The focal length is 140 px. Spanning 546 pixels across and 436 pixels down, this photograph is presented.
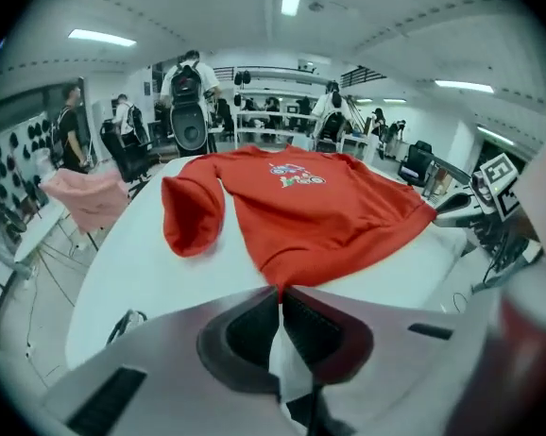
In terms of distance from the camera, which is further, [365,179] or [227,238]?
[365,179]

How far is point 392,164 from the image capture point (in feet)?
12.34

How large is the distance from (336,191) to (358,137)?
3.72 metres

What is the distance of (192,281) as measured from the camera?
5.15 inches

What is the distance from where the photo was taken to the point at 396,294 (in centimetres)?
12.2

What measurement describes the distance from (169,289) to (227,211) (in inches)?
5.46

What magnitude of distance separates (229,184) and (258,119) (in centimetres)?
418.7

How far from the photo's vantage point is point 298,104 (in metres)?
2.46

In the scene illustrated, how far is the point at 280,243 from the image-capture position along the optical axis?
178mm

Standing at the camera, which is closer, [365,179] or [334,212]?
[334,212]

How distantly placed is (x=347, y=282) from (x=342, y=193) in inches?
7.83

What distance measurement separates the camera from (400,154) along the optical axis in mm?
3848

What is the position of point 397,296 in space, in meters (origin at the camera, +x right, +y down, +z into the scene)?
(0.143, 0.093, 0.120)

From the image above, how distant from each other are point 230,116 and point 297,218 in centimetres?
407.8

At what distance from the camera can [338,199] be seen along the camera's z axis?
0.853ft

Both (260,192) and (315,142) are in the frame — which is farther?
(315,142)

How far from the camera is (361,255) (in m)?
0.16

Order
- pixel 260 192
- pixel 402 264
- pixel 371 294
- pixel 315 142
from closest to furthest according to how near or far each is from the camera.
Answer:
1. pixel 371 294
2. pixel 402 264
3. pixel 260 192
4. pixel 315 142

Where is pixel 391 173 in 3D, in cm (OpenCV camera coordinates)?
(335.9, -127.9, 322.8)

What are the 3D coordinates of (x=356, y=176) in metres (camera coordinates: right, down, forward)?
(0.233, -0.115, 0.355)

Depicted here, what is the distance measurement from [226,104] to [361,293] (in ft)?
13.70

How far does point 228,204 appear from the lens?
244 millimetres

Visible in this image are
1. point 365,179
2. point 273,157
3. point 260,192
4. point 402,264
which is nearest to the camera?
point 402,264
